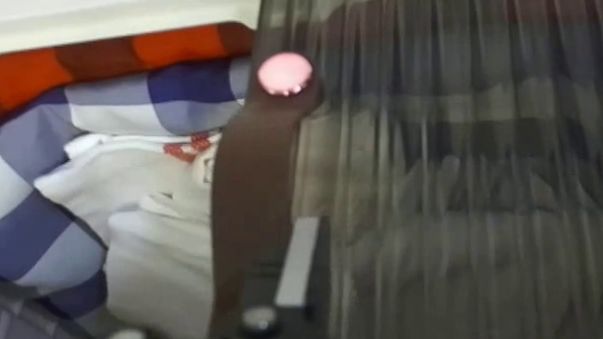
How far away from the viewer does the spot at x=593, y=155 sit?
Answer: 20.4 centimetres or so.
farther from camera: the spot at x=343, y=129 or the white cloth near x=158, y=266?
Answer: The white cloth near x=158, y=266 is more distant.
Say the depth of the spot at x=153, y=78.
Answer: The spot at x=153, y=78 sits about 34.4 centimetres away.
